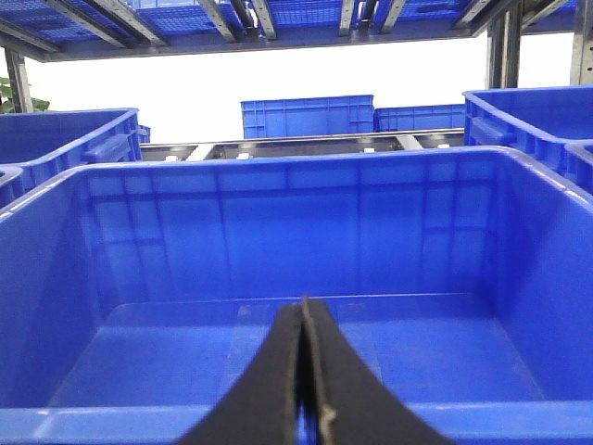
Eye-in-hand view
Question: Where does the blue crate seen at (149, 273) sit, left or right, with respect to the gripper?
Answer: left

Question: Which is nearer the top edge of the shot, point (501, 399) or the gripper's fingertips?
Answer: the gripper's fingertips

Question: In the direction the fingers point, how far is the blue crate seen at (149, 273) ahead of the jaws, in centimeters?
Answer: 34.2

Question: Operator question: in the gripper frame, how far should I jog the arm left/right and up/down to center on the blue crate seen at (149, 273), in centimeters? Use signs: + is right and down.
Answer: (-16.2, 16.6)

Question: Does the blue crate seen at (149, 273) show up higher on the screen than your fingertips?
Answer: yes

